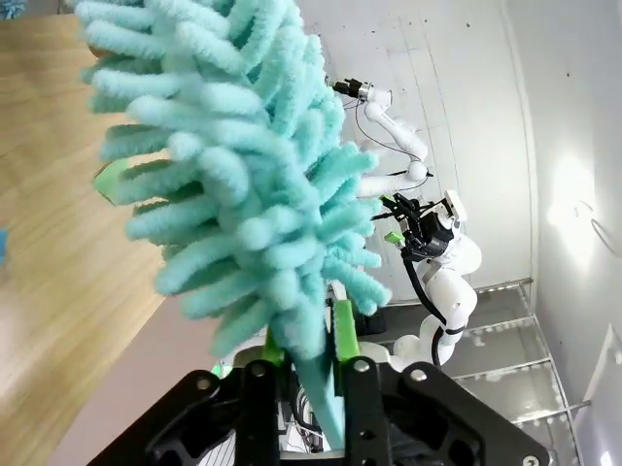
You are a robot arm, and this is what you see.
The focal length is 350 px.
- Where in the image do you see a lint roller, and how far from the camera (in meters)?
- Can't see any lint roller
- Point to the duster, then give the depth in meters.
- (234, 165), 0.09 meters
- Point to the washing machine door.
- Washing machine door not visible
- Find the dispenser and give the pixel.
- Dispenser not found
